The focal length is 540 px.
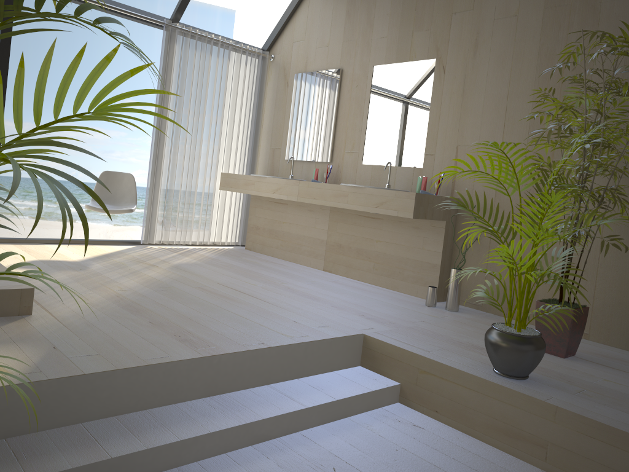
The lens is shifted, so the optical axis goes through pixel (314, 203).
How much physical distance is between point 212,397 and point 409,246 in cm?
231

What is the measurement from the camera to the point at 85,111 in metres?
14.2

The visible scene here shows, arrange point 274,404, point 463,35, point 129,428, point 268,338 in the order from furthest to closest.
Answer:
point 463,35 → point 268,338 → point 274,404 → point 129,428

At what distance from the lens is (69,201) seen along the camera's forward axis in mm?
14171

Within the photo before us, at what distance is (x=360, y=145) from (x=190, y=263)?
1774 millimetres

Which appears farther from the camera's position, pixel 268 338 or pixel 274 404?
pixel 268 338

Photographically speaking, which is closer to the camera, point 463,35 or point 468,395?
point 468,395

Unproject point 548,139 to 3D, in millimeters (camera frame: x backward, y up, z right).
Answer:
(-2769, 327, 1193)

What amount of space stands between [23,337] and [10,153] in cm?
143

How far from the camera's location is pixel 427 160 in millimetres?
4263

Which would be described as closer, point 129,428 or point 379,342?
point 129,428

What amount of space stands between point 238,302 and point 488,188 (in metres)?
1.93

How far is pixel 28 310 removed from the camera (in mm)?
2489

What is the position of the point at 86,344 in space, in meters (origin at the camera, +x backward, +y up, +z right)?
(-2.19, -0.57, -0.92)

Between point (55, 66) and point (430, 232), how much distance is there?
41.8 feet

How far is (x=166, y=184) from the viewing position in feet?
16.8

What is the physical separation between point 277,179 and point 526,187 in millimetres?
2721

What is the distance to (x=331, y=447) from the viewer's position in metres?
2.12

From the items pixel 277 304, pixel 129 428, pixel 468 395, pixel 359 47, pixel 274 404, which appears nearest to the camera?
pixel 129 428

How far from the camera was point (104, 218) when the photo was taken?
1461 cm

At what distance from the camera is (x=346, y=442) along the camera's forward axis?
85.4 inches

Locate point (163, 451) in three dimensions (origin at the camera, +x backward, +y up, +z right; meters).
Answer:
(-1.80, -0.82, -0.50)

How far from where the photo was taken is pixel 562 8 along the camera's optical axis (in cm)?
356
